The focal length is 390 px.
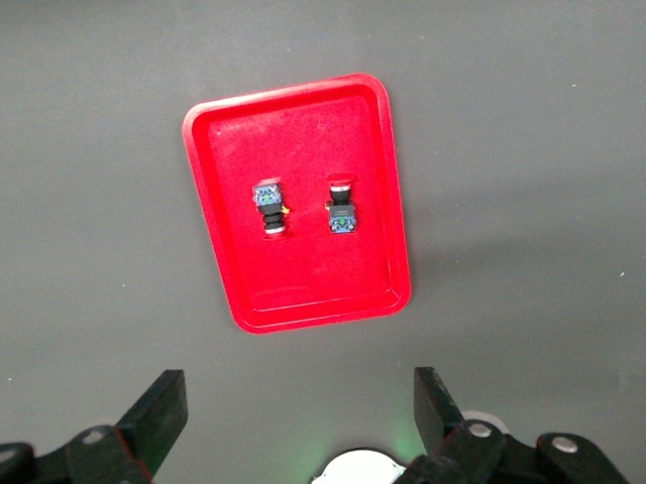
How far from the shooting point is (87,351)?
627mm

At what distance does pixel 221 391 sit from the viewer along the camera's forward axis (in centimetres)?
65.2

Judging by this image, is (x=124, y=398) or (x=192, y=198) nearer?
(x=192, y=198)

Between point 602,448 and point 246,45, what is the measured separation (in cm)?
86.6

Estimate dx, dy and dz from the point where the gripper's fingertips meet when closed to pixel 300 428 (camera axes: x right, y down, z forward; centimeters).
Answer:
(-3.4, 25.3, 51.2)

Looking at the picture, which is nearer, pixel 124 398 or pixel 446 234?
pixel 446 234

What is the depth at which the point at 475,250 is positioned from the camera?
573mm

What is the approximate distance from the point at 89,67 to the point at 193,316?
0.37 metres

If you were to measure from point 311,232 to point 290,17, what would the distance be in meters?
0.28

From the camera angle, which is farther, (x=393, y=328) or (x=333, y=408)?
(x=333, y=408)

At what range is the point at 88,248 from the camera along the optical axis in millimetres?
572

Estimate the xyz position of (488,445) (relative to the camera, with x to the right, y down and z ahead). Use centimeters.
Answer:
(4.1, 5.1, 9.9)

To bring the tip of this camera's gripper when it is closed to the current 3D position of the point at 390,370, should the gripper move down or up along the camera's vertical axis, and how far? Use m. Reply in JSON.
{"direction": "down", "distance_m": 0.141}

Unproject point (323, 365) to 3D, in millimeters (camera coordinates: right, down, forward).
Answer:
(-4, 194, 635)

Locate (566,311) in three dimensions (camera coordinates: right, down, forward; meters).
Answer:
(0.374, 0.101, 0.603)

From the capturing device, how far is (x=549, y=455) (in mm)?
94

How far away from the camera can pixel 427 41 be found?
48.6 cm

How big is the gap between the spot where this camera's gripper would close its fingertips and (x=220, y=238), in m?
0.41

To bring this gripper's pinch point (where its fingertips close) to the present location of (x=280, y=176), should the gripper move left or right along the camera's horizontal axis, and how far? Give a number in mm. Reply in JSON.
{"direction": "left", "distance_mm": 53}

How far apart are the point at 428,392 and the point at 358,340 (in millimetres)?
502

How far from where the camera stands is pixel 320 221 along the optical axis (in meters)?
0.56

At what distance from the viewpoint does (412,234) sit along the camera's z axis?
1.855 feet

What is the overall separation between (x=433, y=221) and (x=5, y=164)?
600mm

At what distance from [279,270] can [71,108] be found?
35.2 cm

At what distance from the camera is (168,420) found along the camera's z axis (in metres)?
0.14
